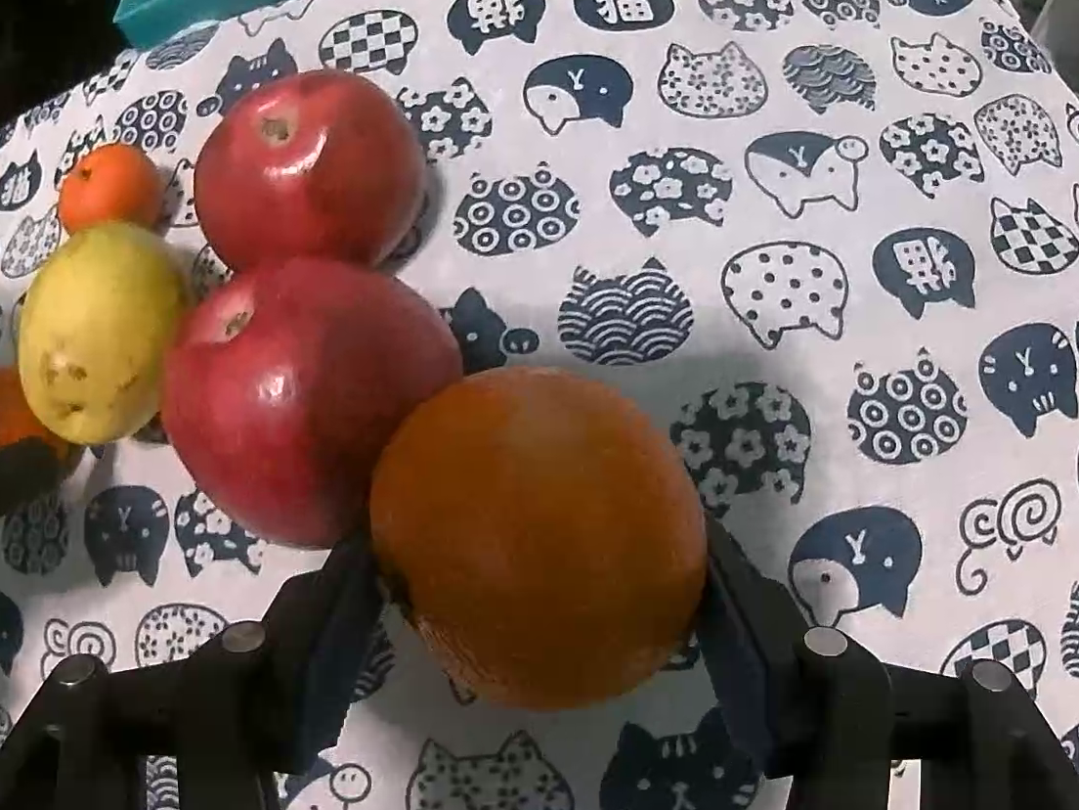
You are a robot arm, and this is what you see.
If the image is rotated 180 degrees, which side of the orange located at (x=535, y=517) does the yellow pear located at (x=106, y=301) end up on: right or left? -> Right
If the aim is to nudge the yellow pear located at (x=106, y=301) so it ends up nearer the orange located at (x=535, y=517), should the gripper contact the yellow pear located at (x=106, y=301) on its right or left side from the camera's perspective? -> Left
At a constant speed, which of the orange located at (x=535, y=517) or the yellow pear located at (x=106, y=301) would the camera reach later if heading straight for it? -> The yellow pear
